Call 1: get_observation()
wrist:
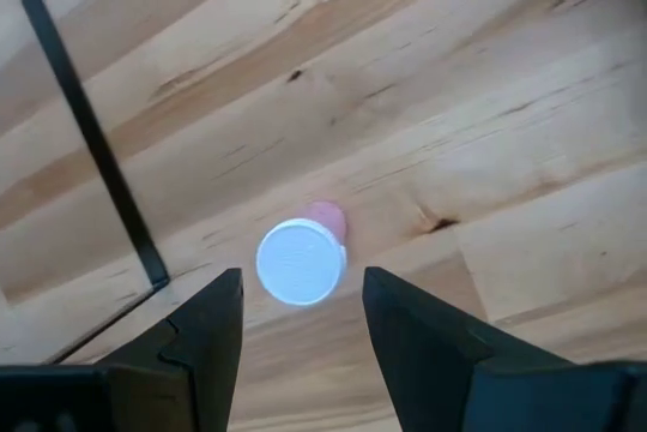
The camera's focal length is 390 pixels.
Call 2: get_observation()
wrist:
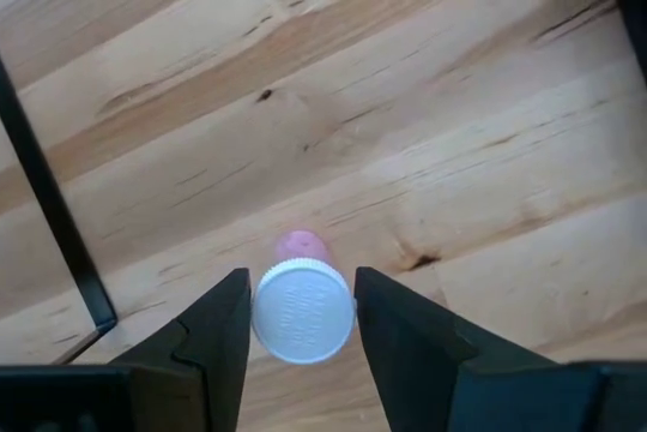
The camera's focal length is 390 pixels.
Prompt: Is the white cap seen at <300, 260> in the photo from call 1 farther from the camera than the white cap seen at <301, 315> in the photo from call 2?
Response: yep

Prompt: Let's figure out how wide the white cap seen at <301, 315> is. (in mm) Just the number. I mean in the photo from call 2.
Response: 26

